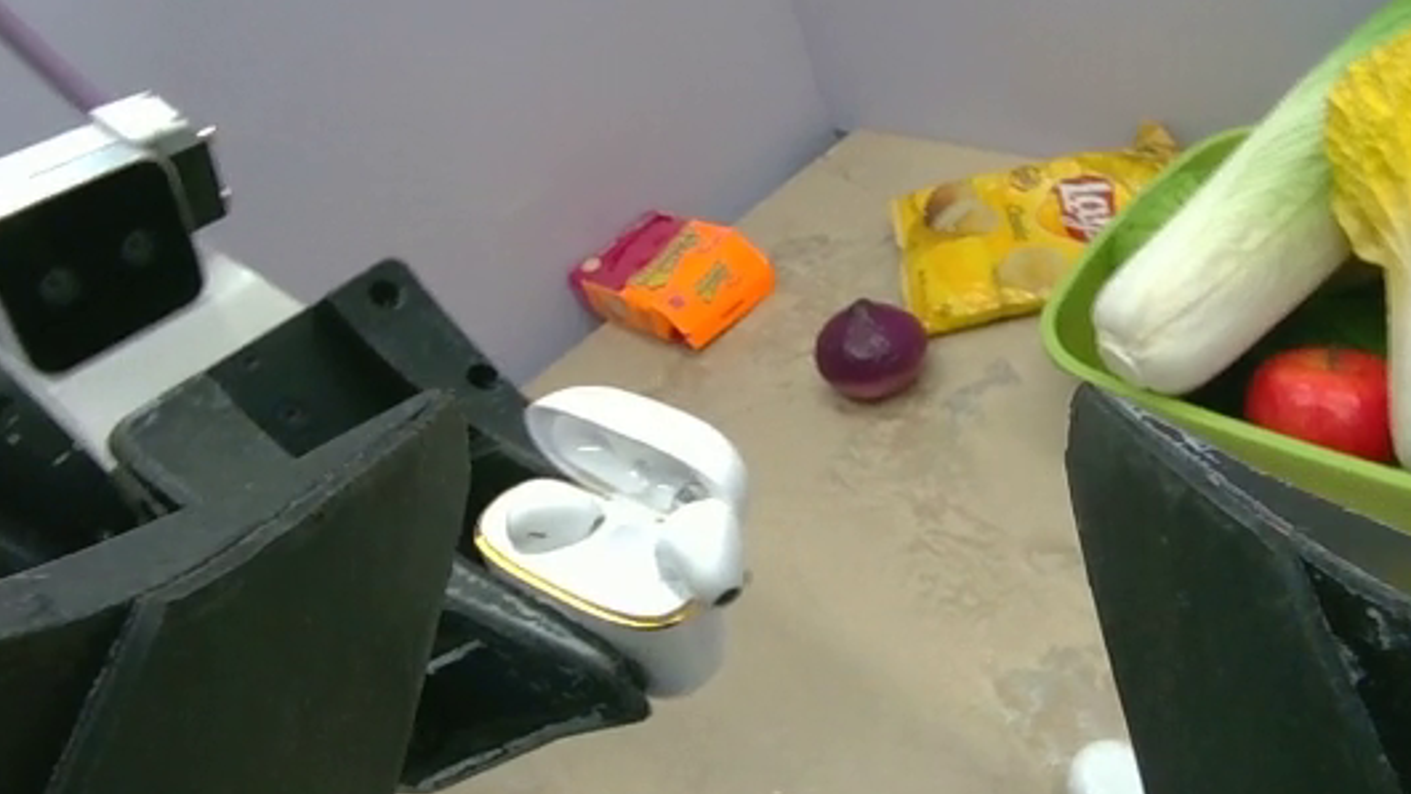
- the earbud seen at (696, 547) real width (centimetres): 1.5
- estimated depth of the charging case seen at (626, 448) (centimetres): 19.8
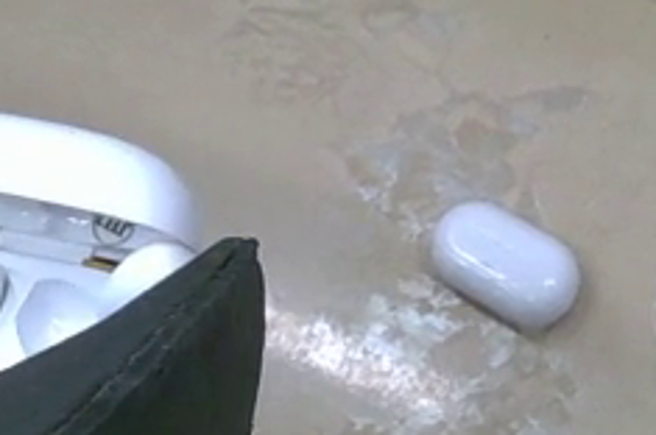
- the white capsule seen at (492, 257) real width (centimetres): 3.8
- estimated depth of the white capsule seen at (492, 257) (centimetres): 45.7
